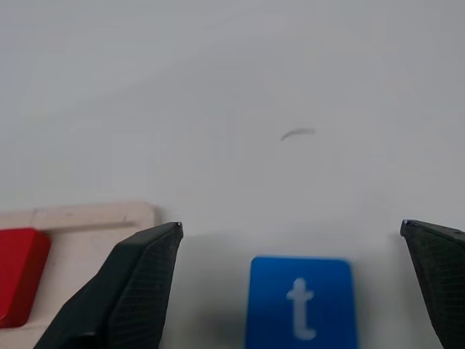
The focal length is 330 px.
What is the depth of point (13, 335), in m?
0.095
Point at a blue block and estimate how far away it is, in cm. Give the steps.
Location: (301, 323)
Edge pixels: (248, 311), (354, 315)
Apparent size = sqrt((354 - 248)**2 + (315 - 311)**2) = 106 px
Actual size ~ 3.0 cm
Distance = focal length * actual size / apparent size = 330 * 3.0 / 106 = 9.3 cm
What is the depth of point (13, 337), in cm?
9.5
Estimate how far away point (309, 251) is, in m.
0.108
